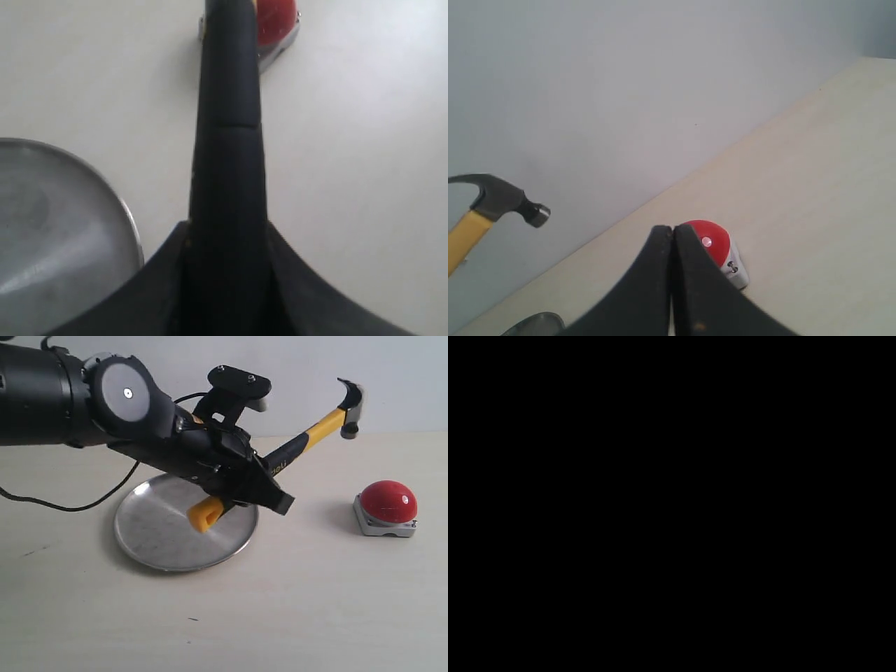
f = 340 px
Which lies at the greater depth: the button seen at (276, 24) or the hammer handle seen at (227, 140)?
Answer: The button
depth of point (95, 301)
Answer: Roughly 27.2 cm
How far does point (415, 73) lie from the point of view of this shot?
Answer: Roughly 39.4 cm
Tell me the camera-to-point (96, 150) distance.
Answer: Roughly 32.9 cm
